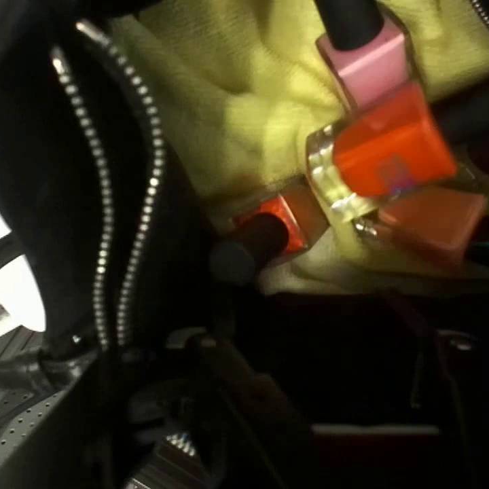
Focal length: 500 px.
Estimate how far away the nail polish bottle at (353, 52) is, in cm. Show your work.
Real span ≈ 2.7 cm
Edge pixels: (322, 55), (406, 48)
Span in pixels = √((406 − 322)² + (55 − 48)²) = 84 px
Depth = focal length × real span ÷ span in pixels = 500 × 2.7 ÷ 84 = 16.1 cm
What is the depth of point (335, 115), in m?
0.190
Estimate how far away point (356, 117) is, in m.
0.175
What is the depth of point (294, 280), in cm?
22.1
